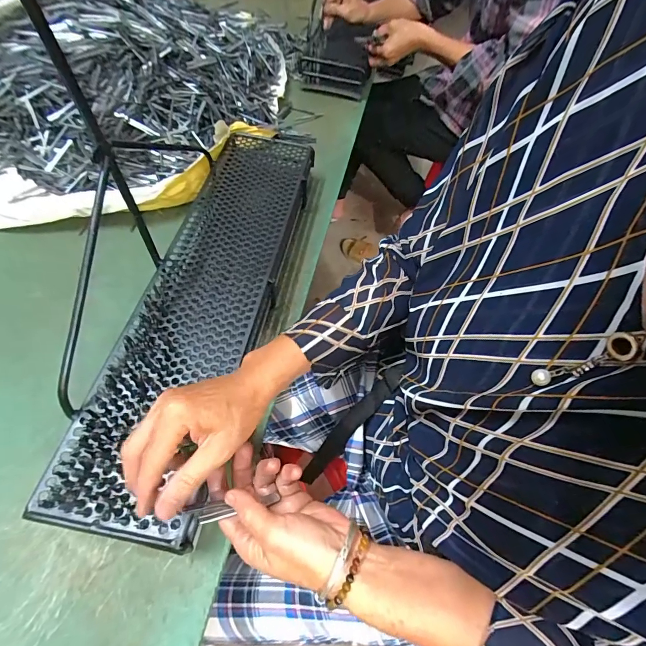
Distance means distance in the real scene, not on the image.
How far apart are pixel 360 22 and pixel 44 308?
90.6cm

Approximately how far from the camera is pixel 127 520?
31.3 centimetres

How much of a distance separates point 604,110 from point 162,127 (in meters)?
0.716

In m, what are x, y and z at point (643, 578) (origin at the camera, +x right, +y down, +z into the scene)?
(0.148, 0.118, 0.163)

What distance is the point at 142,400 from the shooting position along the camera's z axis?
0.373 metres

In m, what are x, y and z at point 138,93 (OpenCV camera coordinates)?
(-0.348, -0.432, 0.688)

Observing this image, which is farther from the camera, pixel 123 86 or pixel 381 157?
pixel 381 157

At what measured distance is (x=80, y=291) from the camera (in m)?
0.336

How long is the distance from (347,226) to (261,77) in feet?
2.547

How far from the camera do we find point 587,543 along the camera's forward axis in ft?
0.609

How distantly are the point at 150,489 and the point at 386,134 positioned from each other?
1.098 metres

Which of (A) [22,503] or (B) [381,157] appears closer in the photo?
(A) [22,503]

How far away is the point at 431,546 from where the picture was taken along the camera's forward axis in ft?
0.987

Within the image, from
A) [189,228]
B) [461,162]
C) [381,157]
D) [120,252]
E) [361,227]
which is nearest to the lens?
[461,162]

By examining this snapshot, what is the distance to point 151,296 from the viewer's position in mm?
436

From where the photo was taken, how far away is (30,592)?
33.4cm

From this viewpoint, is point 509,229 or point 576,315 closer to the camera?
point 576,315

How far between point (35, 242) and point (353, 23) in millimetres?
816

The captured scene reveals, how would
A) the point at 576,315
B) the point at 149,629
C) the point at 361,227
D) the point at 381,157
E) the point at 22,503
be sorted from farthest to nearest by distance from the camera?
the point at 361,227 > the point at 381,157 > the point at 22,503 > the point at 149,629 > the point at 576,315

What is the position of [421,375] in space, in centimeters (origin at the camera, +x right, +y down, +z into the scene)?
(9.0, 4.8, 32.7)

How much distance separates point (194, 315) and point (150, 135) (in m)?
0.431

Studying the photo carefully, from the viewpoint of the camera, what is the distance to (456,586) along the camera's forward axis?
0.264 metres

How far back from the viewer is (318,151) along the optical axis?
755mm
